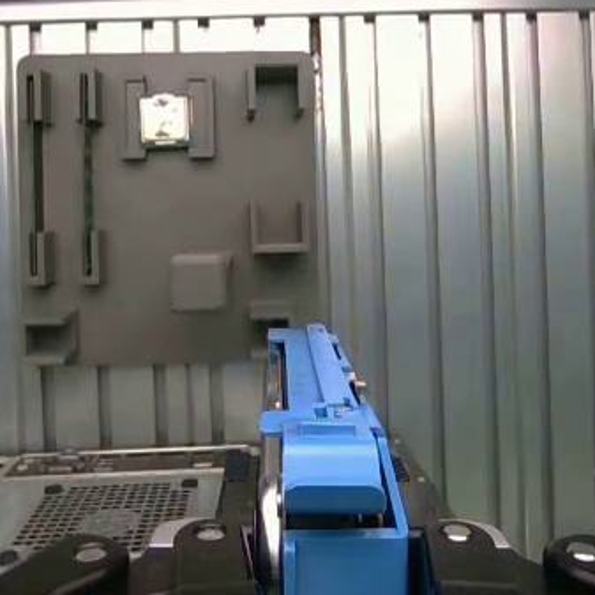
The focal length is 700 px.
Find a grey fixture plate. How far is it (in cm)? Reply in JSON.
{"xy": [170, 207], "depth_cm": 48.4}
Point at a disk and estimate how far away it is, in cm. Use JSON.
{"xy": [327, 456], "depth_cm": 12.1}
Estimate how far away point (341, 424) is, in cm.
13.2
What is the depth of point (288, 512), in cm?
11.6
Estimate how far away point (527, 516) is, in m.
0.502
